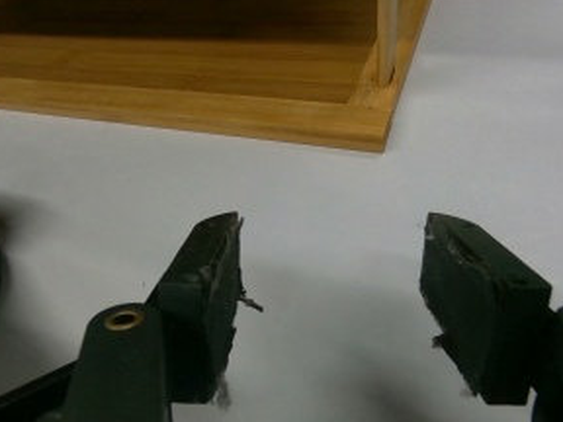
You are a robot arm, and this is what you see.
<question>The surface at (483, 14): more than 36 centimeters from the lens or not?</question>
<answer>No.</answer>
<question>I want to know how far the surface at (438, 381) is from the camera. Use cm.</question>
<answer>12</answer>
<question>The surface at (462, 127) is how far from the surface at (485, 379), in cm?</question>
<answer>14</answer>
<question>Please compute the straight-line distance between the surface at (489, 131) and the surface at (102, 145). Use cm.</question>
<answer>19</answer>
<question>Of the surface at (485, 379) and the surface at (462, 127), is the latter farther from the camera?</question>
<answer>Yes.</answer>
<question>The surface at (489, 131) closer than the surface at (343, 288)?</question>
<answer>No.</answer>
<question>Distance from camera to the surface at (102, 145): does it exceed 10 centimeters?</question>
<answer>Yes.</answer>
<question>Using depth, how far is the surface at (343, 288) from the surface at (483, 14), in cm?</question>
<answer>20</answer>
